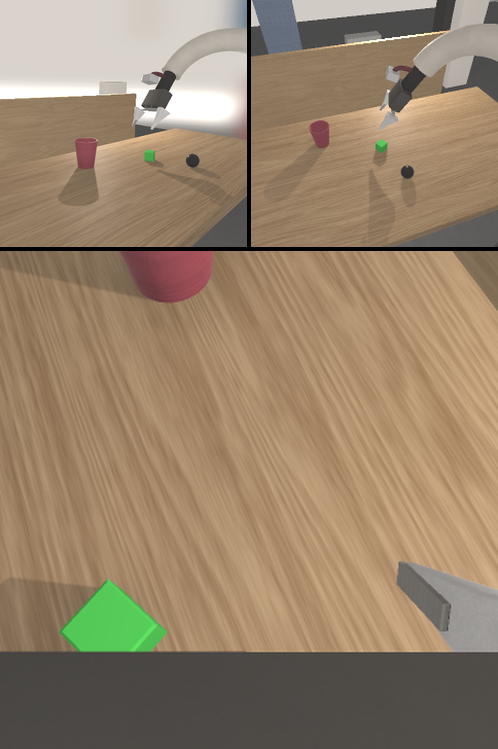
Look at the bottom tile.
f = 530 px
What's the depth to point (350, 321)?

29 centimeters

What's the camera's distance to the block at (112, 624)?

20 centimeters

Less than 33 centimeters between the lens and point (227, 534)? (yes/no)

yes

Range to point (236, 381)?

27 centimeters

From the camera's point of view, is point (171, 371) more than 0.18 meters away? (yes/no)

yes

